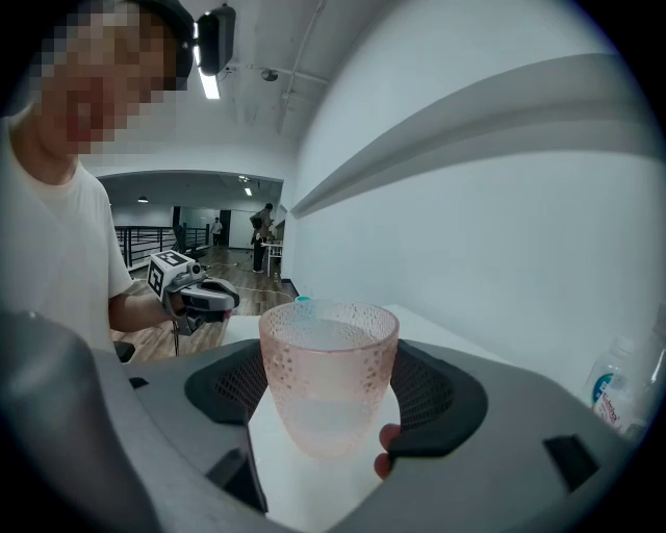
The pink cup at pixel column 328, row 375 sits 6 centimetres from the camera.
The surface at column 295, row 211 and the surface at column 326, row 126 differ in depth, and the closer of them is the surface at column 326, row 126.
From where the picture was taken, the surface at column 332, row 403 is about 6 centimetres away.
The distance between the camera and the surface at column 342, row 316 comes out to 10 centimetres.
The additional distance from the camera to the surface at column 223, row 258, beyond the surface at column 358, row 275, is 313 centimetres.
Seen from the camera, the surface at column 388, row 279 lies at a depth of 77 centimetres.
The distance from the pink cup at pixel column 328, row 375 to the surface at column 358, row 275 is 99 centimetres.
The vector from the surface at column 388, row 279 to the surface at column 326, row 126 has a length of 166 centimetres.
